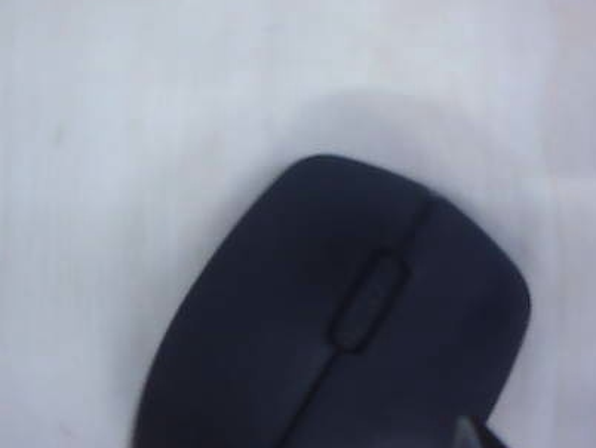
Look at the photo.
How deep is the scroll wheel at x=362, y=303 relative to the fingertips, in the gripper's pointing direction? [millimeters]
28 millimeters
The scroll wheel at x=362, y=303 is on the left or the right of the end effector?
Right
